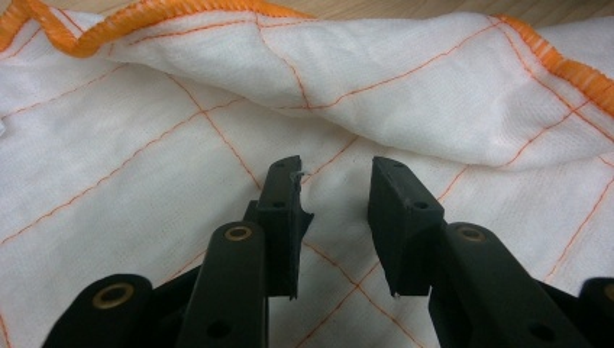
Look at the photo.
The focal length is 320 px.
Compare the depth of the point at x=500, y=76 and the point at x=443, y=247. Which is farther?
the point at x=500, y=76

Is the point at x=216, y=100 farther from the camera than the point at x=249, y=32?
yes

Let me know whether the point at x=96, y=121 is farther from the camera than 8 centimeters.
yes

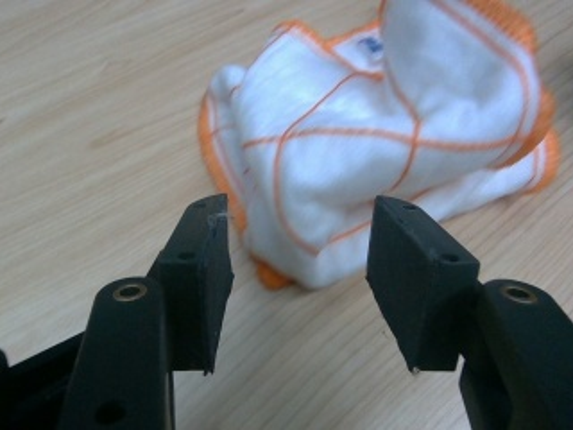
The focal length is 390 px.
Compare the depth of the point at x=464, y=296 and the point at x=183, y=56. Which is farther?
the point at x=183, y=56

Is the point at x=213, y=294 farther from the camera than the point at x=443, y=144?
no

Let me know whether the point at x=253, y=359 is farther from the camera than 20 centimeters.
no

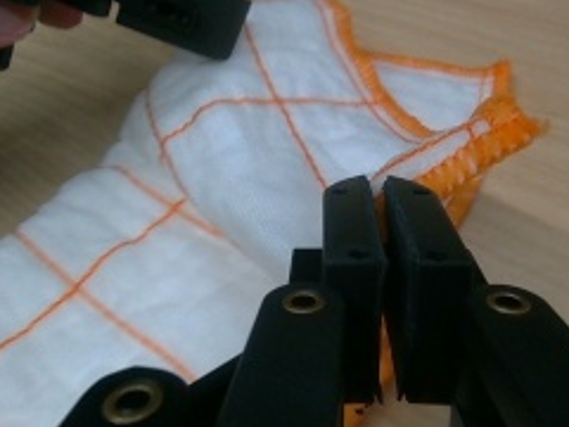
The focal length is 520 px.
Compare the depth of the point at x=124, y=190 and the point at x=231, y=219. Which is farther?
the point at x=124, y=190

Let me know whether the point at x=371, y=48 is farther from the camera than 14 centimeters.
yes

